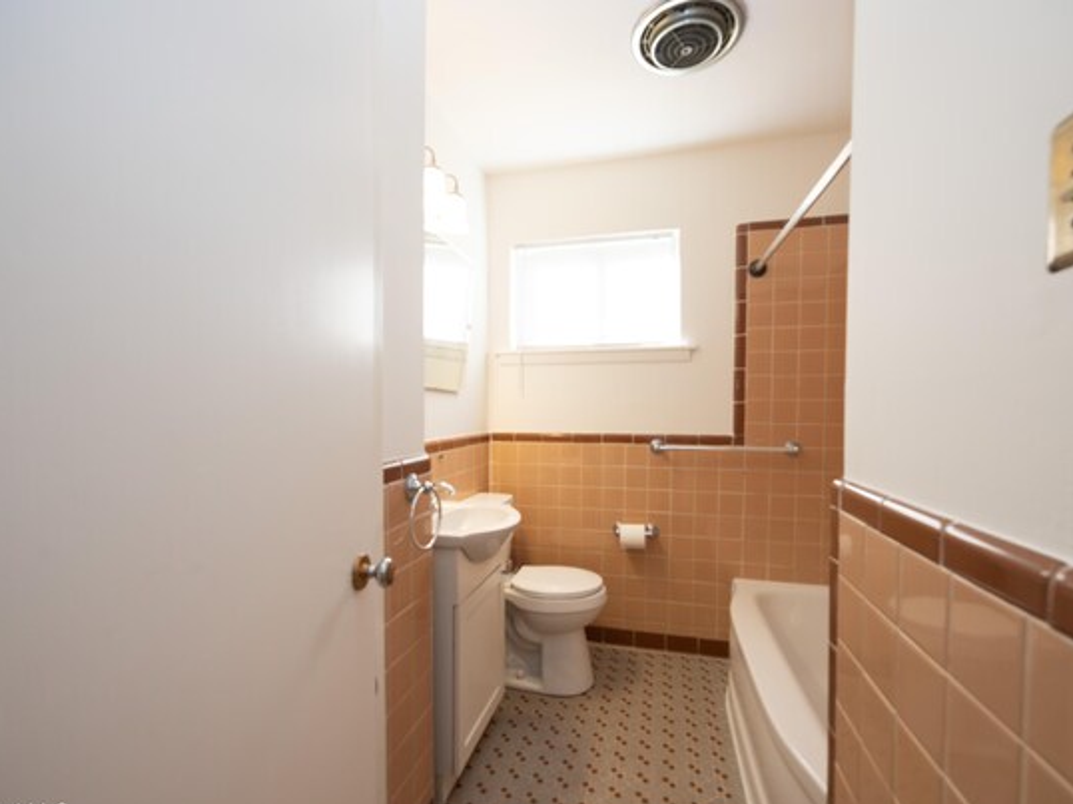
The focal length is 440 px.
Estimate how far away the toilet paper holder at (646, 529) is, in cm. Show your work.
Edge pixels: (614, 529), (659, 531)
Actual size ≈ 22.0 cm
Size in pixels = sqrt((659 - 614)^2 + (531 - 529)^2) = 45 px
Distance = focal length * actual size / size in pixels = 440 * 22.0 / 45 = 215.1 cm
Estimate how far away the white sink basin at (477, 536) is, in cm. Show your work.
Edge pixels: (438, 530), (516, 530)
Actual size ≈ 26.0 cm
Size in pixels = 516 - 438 = 78 px
Distance = focal length * actual size / size in pixels = 440 * 26.0 / 78 = 146.7 cm
